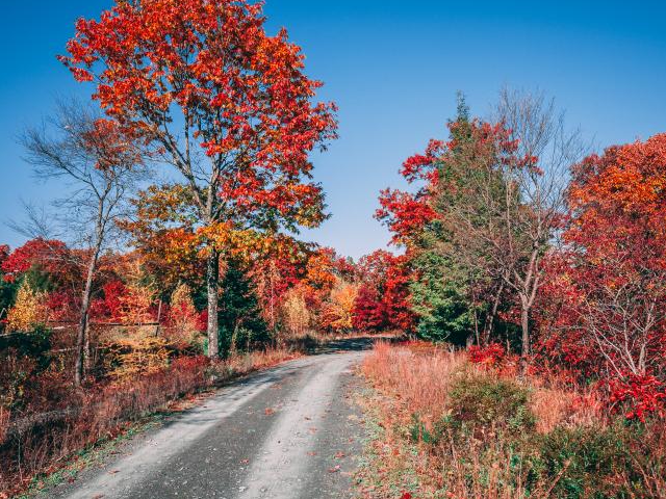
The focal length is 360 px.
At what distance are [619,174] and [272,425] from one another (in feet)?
82.0

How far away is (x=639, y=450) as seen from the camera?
13.3ft

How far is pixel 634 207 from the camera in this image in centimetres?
1774

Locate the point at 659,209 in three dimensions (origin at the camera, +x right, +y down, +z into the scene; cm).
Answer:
(1391, -165, 1544)

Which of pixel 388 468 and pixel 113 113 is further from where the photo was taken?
pixel 113 113

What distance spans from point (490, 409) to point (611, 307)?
5001 mm

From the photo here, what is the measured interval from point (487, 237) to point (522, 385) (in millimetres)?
4849

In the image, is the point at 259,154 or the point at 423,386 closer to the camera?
the point at 423,386

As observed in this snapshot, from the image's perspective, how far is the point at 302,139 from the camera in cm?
1420

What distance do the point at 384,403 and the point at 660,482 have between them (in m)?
6.13

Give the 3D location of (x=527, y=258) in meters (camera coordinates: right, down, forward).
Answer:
(6.72, 0.36, 12.46)

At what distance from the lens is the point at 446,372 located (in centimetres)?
958

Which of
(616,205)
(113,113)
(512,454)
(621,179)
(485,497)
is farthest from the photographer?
(621,179)

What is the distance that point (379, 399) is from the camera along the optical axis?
31.4ft

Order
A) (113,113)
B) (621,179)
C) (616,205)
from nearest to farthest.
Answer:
(113,113), (616,205), (621,179)

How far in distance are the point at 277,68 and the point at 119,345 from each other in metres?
12.8

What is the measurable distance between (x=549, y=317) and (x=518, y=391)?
5.35 meters

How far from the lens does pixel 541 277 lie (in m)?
11.1

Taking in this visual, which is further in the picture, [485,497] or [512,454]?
[512,454]

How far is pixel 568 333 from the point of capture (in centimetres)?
1016

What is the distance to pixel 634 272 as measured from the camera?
8696 millimetres

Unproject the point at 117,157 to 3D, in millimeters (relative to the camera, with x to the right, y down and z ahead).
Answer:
(-7368, -3086, 12492)

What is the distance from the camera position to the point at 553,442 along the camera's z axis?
4.66 m
